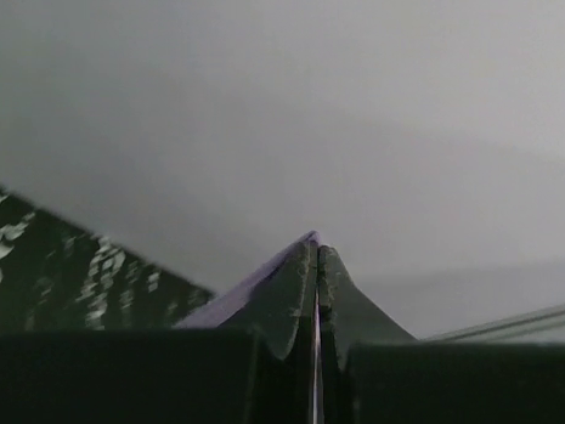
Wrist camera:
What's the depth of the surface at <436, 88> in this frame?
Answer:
439 millimetres
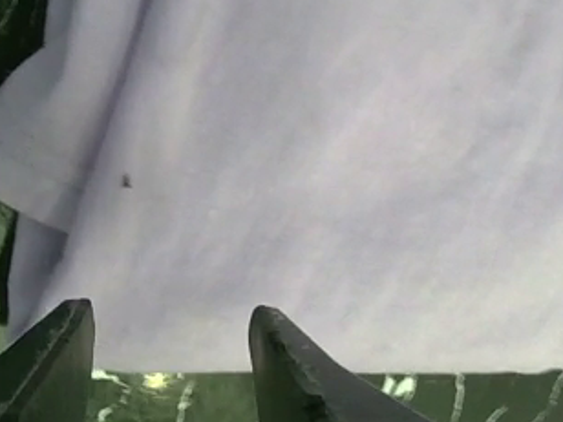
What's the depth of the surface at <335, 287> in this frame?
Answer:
208 millimetres
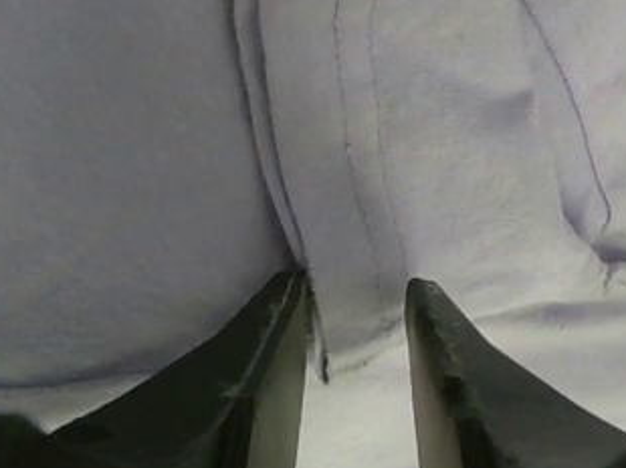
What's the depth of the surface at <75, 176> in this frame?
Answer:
136 millimetres
